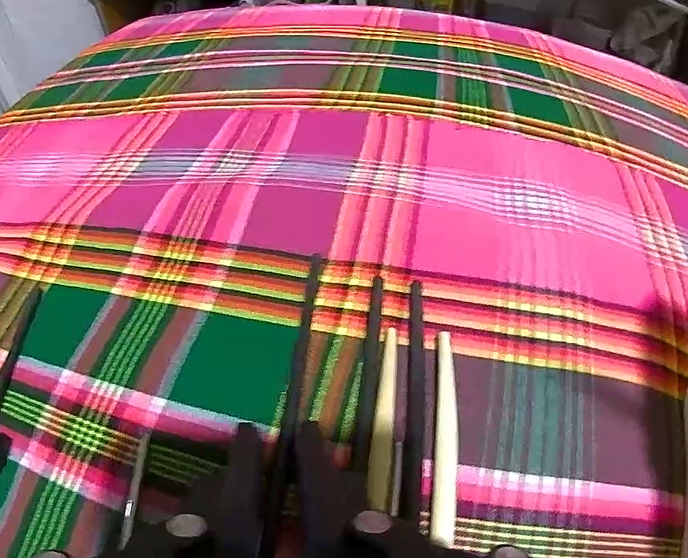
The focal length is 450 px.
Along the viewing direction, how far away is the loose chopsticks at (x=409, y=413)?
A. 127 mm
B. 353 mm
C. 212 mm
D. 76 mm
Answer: A.
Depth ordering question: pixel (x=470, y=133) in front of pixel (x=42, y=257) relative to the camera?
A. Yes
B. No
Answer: B.
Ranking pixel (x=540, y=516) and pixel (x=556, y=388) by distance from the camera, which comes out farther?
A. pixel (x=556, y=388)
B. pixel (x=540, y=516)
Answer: A.
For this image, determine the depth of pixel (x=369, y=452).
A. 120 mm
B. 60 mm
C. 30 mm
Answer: A.
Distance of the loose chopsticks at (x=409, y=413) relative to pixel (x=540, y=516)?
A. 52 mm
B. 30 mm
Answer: A.
